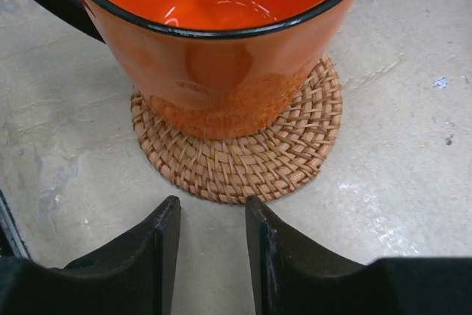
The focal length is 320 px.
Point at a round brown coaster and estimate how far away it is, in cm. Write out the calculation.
Location: (261, 163)
Endpoints: (147, 157), (340, 119)
Apparent span = √((340 − 147)² + (157 − 119)²) = 197 px
Actual span ≈ 9.9 cm
Distance = focal length × actual span / apparent span = 320 × 9.9 / 197 = 16.1 cm
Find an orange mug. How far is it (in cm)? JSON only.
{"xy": [217, 46], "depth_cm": 7.7}
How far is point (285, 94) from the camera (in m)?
0.120
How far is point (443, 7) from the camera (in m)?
0.180
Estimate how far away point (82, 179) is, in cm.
16.1
